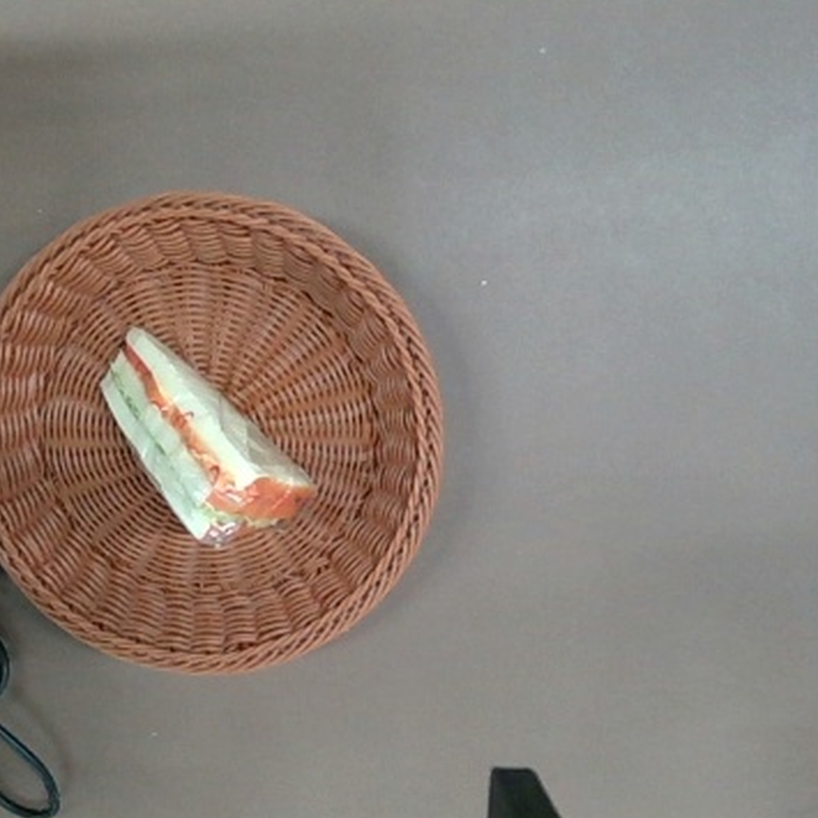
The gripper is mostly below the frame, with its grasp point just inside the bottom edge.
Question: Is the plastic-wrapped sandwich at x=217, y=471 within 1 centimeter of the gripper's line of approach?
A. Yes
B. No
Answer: B

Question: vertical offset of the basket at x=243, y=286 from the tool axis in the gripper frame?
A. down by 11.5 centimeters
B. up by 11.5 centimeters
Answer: B

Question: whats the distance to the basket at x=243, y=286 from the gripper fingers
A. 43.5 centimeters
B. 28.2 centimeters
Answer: A

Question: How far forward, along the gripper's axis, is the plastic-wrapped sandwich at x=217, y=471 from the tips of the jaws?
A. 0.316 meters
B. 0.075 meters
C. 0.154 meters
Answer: A

